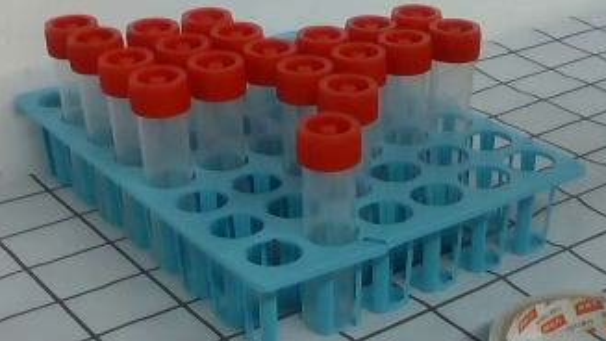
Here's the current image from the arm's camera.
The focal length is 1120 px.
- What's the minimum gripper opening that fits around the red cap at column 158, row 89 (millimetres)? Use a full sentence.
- The real-world width of the red cap at column 158, row 89 is close to 28 mm.
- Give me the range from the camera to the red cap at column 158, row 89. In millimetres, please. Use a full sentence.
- Relative to the camera, the red cap at column 158, row 89 sits at a depth of 546 mm.
